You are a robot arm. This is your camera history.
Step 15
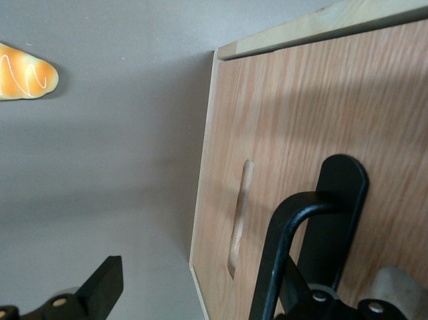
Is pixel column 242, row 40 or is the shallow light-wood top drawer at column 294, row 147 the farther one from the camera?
Pixel column 242, row 40.

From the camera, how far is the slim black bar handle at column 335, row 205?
12.8 cm.

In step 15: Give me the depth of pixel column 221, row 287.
28.7 cm.

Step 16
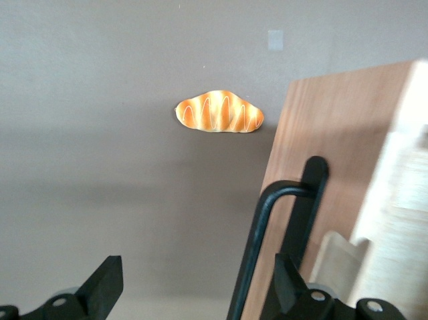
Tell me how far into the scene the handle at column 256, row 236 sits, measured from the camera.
17.5 cm.

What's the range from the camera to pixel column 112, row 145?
40.3 cm.

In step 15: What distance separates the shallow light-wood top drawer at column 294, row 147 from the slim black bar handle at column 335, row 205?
5.5 cm.

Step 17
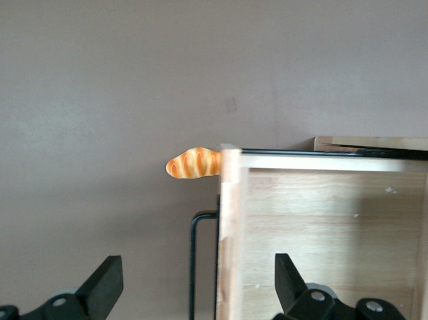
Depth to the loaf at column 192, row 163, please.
52.3 cm.

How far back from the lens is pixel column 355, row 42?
54.0 cm.

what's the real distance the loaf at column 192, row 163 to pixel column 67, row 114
28.5 cm.

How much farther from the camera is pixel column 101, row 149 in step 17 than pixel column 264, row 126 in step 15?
34.1 cm.

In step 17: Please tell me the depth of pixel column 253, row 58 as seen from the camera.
53.9 cm.

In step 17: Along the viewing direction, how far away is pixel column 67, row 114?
54.3 cm.

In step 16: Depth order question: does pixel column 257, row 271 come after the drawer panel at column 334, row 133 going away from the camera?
Yes.

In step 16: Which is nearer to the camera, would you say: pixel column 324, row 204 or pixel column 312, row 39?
Pixel column 324, row 204.

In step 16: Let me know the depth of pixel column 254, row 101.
41.6 cm.

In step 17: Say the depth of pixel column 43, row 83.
53.5 cm.

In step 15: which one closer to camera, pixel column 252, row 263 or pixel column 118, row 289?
Pixel column 118, row 289.

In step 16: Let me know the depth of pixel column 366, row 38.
41.4 cm.

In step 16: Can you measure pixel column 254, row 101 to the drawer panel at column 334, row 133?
26.9 cm.

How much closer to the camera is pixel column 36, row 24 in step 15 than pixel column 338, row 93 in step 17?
27.3 cm.

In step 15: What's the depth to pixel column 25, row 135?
30.4 cm.

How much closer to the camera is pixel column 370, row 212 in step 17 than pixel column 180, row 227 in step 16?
8.9 cm.

